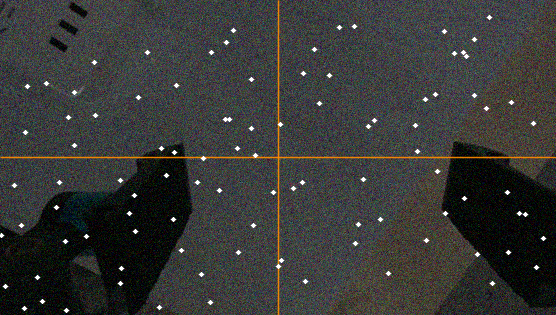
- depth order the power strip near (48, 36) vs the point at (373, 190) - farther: the point at (373, 190)
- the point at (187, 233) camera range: 28.1 cm
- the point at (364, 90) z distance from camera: 27.3 cm
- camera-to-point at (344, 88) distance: 27.2 cm
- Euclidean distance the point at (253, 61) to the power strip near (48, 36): 14.7 cm
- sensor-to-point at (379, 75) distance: 27.2 cm
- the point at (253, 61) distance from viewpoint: 26.4 cm
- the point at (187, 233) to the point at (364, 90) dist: 20.1 cm
